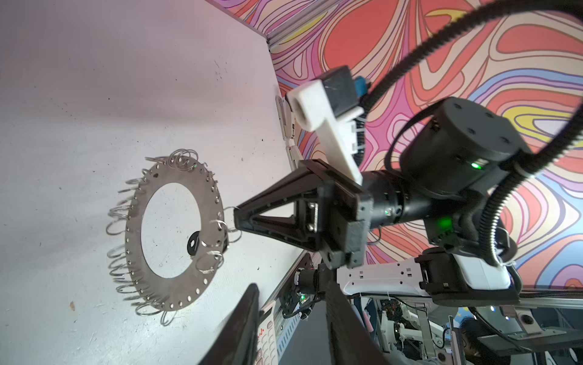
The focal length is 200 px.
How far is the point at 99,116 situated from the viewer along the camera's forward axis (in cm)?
28.4

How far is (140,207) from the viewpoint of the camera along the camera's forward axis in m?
0.304

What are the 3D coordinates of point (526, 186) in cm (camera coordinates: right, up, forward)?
(66.1, -1.9, 57.5)

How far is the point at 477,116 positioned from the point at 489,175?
0.154 ft

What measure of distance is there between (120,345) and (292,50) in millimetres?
888

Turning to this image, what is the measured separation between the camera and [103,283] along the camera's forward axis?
254 mm

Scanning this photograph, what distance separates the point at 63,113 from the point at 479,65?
895 mm

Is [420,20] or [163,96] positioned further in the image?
[420,20]

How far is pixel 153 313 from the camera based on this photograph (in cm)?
29.2

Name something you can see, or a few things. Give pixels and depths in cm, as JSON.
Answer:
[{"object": "black tag", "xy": [193, 243], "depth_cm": 36.4}, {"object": "flat grey disc", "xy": [177, 292], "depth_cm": 32.6}]

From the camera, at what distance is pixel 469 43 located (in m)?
0.571

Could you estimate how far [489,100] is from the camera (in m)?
0.573

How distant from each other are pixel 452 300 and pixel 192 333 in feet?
1.400

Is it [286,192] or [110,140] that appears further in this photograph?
[110,140]

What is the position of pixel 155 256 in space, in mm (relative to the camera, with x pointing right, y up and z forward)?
(-208, -108, 309)

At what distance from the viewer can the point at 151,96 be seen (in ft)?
1.158

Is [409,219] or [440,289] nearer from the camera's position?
[409,219]

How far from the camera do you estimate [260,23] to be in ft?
2.370
